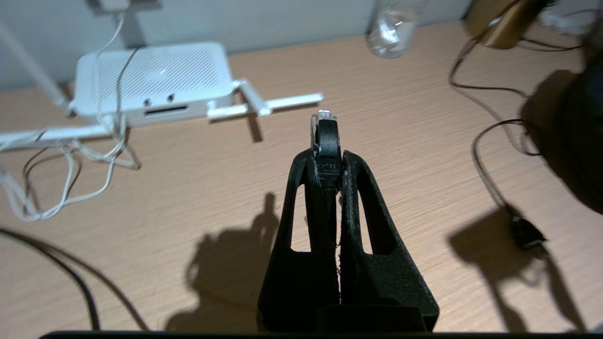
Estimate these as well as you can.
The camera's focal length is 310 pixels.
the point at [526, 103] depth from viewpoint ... 0.52 m
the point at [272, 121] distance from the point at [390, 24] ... 0.25 m
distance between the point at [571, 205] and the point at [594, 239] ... 0.05 m
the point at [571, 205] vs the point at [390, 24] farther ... The point at [390, 24]
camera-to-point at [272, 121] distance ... 0.45 m
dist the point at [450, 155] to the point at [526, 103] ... 0.21 m
